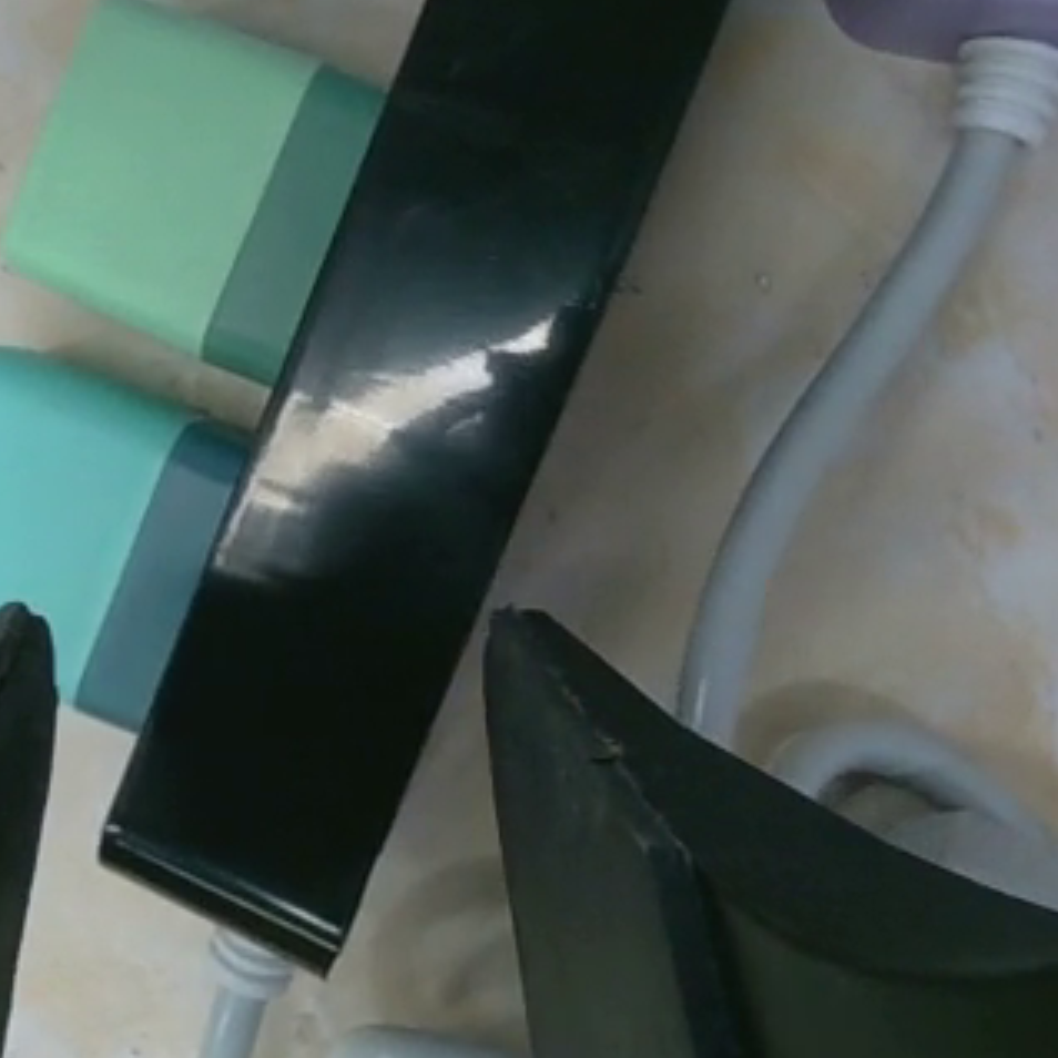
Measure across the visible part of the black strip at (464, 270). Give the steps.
True size ≈ 3.0 cm
Edge pixels: (343, 223), (597, 322)
Size in the image = √((597 − 343)² + (322 − 223)²) = 273 px
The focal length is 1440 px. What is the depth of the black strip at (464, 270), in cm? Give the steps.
Depth = focal length × true size ÷ size in the image = 1440 × 3.0 ÷ 273 = 15.8 cm
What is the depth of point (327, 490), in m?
0.160
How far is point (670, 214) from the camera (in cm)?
20.0
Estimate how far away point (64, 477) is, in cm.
18.8
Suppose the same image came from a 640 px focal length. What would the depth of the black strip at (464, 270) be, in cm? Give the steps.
Depth = focal length × true size ÷ size in the image = 640 × 3.0 ÷ 273 = 7.0 cm
